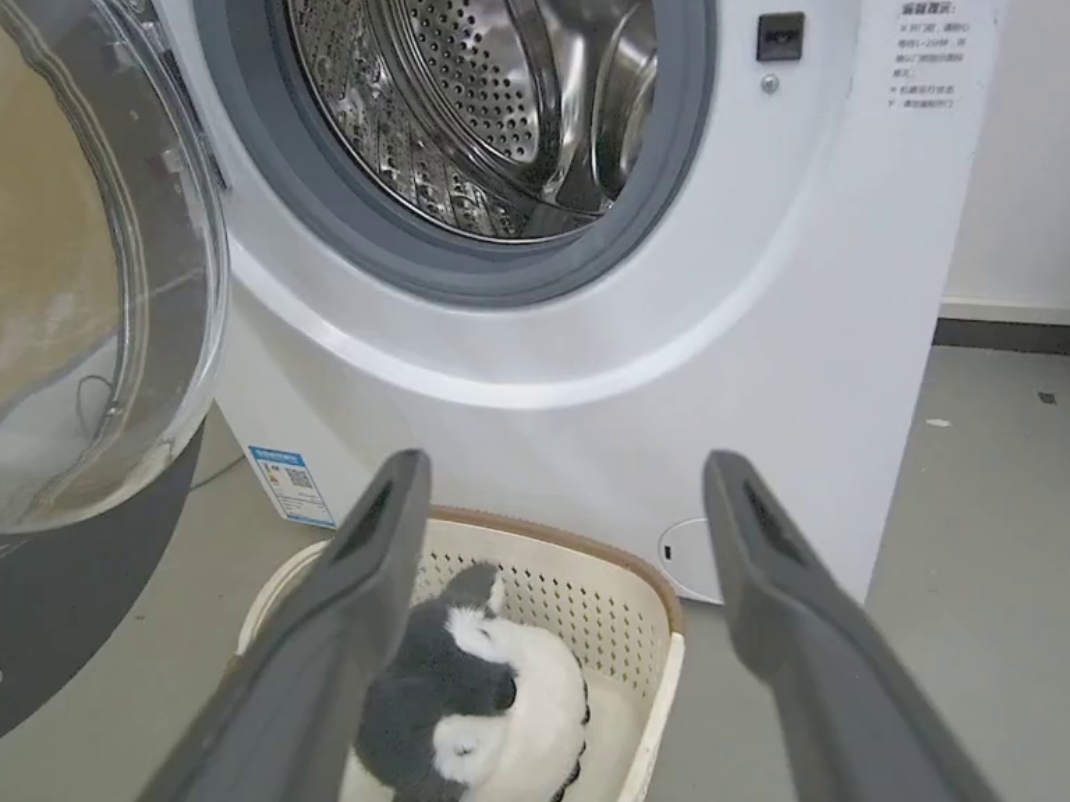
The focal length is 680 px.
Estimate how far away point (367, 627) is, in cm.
8.2
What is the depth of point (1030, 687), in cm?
55.3
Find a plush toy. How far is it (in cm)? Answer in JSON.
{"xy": [474, 714], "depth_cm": 41.6}
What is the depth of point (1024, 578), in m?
0.634
